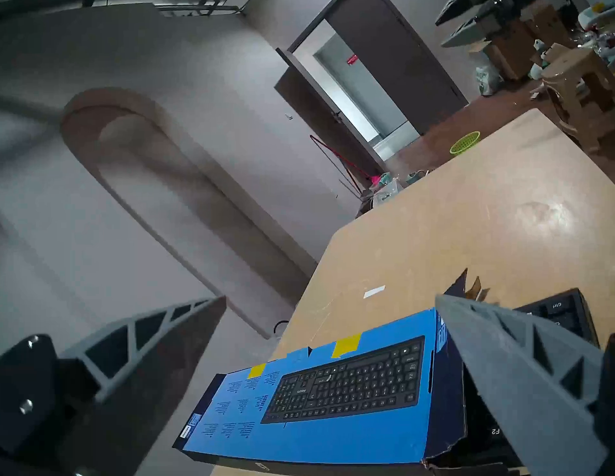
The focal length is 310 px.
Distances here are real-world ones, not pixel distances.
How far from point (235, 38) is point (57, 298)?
365.9cm

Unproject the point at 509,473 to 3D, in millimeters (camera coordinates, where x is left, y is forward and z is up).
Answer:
(-125, 167, -153)

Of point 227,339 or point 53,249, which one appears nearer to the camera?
point 53,249

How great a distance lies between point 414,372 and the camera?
27.7 cm

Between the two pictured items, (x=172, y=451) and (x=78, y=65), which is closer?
(x=172, y=451)

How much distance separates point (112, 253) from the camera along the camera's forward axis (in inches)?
60.84

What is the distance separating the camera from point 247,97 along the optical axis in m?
3.315

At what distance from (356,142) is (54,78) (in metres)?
3.324

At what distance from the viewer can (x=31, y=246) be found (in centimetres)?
129.2

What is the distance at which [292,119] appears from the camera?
3725 mm

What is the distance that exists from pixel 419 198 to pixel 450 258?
0.261 meters

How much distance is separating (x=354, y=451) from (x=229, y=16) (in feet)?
16.298

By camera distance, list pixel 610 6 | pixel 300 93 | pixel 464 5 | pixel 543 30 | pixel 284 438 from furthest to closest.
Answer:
pixel 300 93 → pixel 543 30 → pixel 610 6 → pixel 464 5 → pixel 284 438

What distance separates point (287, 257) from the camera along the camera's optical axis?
8.549ft

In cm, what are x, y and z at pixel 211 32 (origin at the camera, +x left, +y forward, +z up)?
(117.6, 343.8, 242.8)

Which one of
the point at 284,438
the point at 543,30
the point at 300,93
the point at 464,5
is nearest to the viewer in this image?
the point at 284,438

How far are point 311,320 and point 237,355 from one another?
1309 millimetres

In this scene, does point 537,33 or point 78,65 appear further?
point 537,33

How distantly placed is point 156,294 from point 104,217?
1.573 ft

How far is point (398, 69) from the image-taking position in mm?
3807

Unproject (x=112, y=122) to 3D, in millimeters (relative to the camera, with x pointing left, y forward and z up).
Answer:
(1368, 2062, 783)

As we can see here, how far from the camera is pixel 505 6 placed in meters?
0.306

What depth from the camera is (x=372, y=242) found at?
0.662 m
